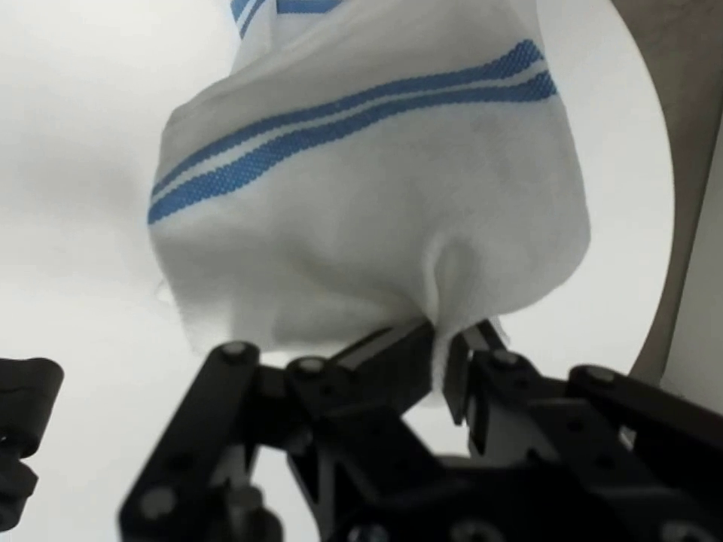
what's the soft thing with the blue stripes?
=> a white cloth or towel
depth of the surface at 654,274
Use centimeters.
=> Close to 55.4 cm.
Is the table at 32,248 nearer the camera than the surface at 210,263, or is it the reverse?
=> Pretty sure it's the surface at 210,263.
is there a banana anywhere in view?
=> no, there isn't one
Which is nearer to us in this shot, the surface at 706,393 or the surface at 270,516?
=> Pretty sure it's the surface at 270,516.
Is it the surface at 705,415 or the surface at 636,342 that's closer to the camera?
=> The nearer one is the surface at 705,415.
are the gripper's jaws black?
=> yes, they're black
